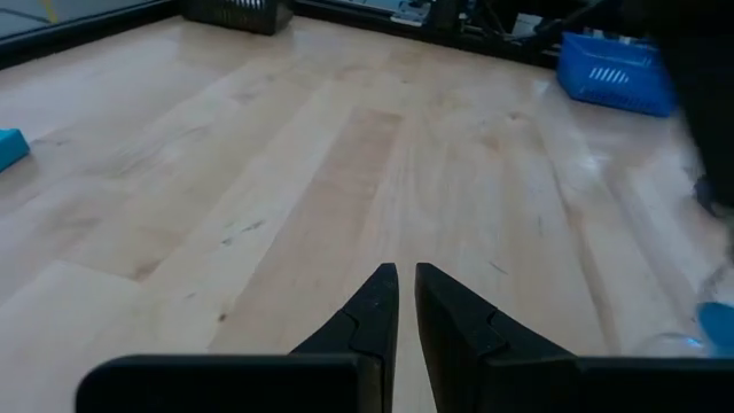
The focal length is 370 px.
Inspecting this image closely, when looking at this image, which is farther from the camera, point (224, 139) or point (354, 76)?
point (354, 76)

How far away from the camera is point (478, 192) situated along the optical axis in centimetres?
28.1

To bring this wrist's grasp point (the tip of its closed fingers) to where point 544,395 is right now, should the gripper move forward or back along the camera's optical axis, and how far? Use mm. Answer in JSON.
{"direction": "back", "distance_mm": 67}

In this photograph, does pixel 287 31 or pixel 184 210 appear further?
pixel 287 31

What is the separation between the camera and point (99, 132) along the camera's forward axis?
0.889 ft

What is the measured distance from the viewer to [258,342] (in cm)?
16.4

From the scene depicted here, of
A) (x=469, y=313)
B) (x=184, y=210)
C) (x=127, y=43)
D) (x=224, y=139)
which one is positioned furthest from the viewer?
(x=127, y=43)

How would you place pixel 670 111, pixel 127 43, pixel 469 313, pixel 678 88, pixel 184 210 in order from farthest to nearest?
pixel 670 111 → pixel 127 43 → pixel 184 210 → pixel 678 88 → pixel 469 313

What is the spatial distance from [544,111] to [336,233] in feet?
1.072

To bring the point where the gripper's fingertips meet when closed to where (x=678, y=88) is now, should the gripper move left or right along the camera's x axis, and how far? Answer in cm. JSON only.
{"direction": "right", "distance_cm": 9.3}

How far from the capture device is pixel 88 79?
1.090ft

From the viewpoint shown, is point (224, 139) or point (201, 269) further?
point (224, 139)

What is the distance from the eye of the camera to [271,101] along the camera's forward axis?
1.148ft

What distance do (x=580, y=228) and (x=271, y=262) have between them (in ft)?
0.704

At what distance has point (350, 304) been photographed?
0.078 metres

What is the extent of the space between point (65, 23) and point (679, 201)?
0.609 meters

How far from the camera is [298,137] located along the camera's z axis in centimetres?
30.7

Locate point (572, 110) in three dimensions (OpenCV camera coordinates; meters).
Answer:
(0.244, -0.120, 0.444)

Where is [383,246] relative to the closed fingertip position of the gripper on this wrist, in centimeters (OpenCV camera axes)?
(-0.2, 0.2, 11.3)

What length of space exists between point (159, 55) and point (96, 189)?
0.240 m

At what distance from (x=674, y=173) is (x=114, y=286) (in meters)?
0.456

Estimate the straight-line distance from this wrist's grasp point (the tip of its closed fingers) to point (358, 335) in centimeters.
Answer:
4.7

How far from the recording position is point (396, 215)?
24.6cm

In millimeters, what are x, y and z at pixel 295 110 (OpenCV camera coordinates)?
(-69, -92, 342)

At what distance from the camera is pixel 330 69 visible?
43.5 centimetres

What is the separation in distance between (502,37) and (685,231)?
0.407m

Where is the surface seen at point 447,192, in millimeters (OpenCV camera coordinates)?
(58, -14, 275)
